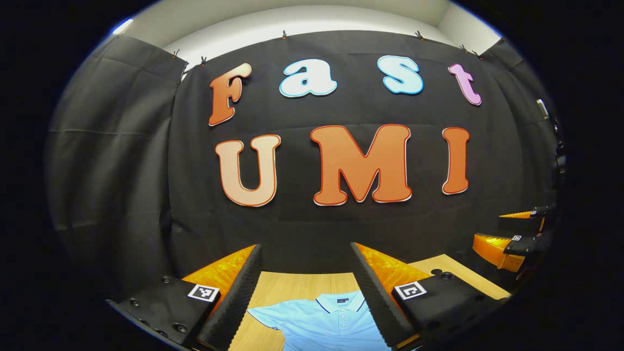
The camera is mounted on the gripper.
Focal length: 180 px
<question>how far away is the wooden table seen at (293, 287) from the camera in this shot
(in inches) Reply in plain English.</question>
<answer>The photo places the wooden table seen at (293, 287) at a depth of 21.5 in.</answer>
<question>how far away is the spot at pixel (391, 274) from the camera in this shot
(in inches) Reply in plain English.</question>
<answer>The photo places the spot at pixel (391, 274) at a depth of 3.5 in.</answer>
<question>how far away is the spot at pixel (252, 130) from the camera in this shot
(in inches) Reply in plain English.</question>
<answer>The photo places the spot at pixel (252, 130) at a depth of 26.6 in.</answer>
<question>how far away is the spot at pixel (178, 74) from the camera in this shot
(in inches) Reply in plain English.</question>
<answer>The photo places the spot at pixel (178, 74) at a depth of 28.4 in.</answer>
